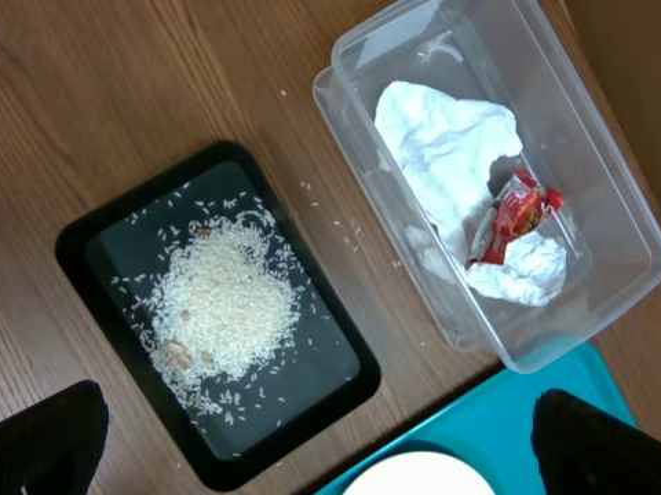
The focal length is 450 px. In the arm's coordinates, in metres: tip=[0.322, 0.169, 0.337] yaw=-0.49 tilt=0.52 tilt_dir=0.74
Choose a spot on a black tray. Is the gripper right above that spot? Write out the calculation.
Black tray: pixel (110, 242)
Spot straight below the gripper: (252, 295)
Offset right in the image: about -0.130 m
Offset up in the image: about 0.048 m
Image right, in the arm's axes = (cos(yaw), sin(yaw)) = (cos(-0.49), sin(-0.49)) = (0.882, -0.471)
Image up, in the arm's axes = (-sin(yaw), cos(yaw)) = (0.471, 0.882)
Move = offset right * image right + offset up * image up = -0.130 * (0.882, -0.471) + 0.048 * (0.471, 0.882) = (-0.092, 0.104) m
Goal = tip + move = (0.322, 0.169) + (-0.092, 0.104) = (0.230, 0.273) m
Distance to move = sqrt((-0.092)^2 + 0.104^2) = 0.139 m
Lined up (within 0.02 m)? 0.139 >= 0.02, so no
